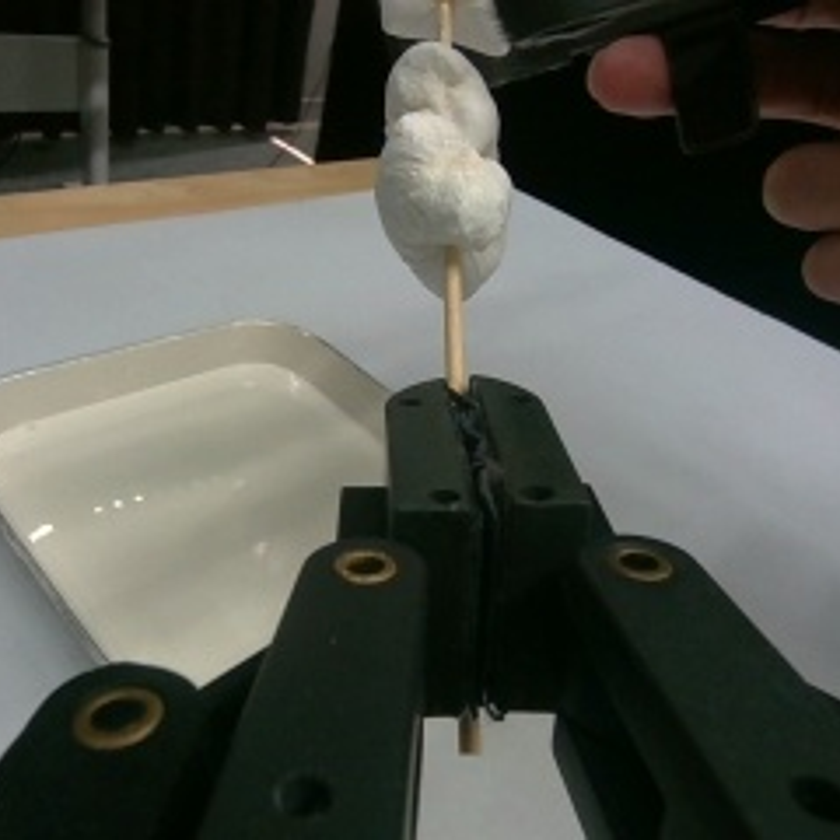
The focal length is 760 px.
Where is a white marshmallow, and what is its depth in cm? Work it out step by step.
Position in the image: (432, 82)
Edges: (390, 74), (496, 111)
Size in the image = √((496 - 390)² + (111 - 74)²) = 112 px
True size ≈ 2.4 cm
Distance from the camera = focal length · true size / size in the image = 760 · 2.4 / 112 = 16.3 cm
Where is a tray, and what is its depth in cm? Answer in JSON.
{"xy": [159, 456], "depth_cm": 27.0}
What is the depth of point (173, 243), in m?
0.41
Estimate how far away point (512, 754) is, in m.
0.21
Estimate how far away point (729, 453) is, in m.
0.36
